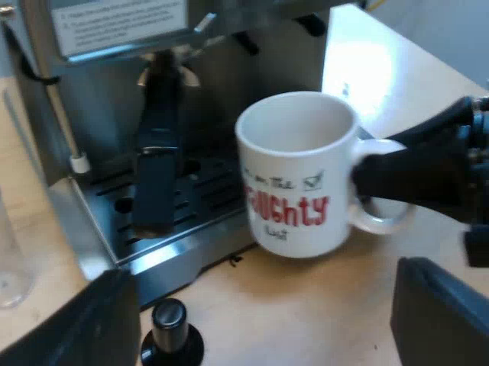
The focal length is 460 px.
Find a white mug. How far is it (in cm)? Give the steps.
Pixel: (301, 220)
Edges: (312, 91), (336, 246)
Span in pixels = √((336 − 312)² + (246 − 91)²) = 157 px
Actual span ≈ 11.3 cm
Depth = focal length × actual span / span in pixels = 460 × 11.3 / 157 = 33.1 cm
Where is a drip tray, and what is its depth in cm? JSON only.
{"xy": [209, 191], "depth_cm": 42.3}
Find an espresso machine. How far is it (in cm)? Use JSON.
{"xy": [141, 150], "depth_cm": 24.8}
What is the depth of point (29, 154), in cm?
45.3
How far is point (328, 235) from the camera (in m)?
0.322
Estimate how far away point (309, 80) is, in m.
0.518
